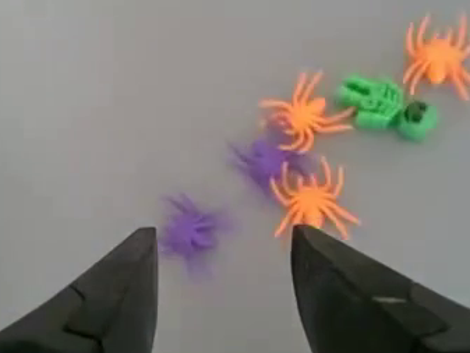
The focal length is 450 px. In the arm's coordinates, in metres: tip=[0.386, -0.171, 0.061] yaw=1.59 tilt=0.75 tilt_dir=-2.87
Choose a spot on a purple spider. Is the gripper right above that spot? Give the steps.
Purple spider: pixel (193, 226)
Going straight down, the gripper lands at: (245, 283)
Gap right in the image ~ -0.019 m
Gap up in the image ~ 0.021 m
Image right, in the arm's axes = (cos(yaw), sin(yaw)) = (cos(1.59), sin(1.59)) = (-0.019, 1.000)
Image up, in the arm's axes = (-sin(yaw), cos(yaw)) = (-1.000, -0.019)
Move = gap right * image right + gap up * image up = -0.019 * (-0.019, 1.000) + 0.021 * (-1.000, -0.019) = (-0.021, -0.019) m
New position = tip + move = (0.386, -0.171) + (-0.021, -0.019) = (0.365, -0.190) m
Length of the move = sqrt((-0.021)**2 + (-0.019)**2) = 0.028 m
Lined up (within 0.02 m)? 0.028 >= 0.02, so no
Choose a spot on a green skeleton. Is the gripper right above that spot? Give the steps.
Green skeleton: pixel (382, 101)
Going straight down, the gripper lands at: (245, 283)
Gap right in the image ~ 0.053 m
Gap up in the image ~ 0.062 m
Image right, in the arm's axes = (cos(yaw), sin(yaw)) = (cos(1.59), sin(1.59)) = (-0.019, 1.000)
Image up, in the arm's axes = (-sin(yaw), cos(yaw)) = (-1.000, -0.019)
Move = gap right * image right + gap up * image up = 0.053 * (-0.019, 1.000) + 0.062 * (-1.000, -0.019) = (-0.063, 0.052) m
New position = tip + move = (0.386, -0.171) + (-0.063, 0.052) = (0.323, -0.119) m
Length of the move = sqrt((-0.063)**2 + 0.052**2) = 0.082 m
Lined up (within 0.02 m)? 0.082 >= 0.02, so no
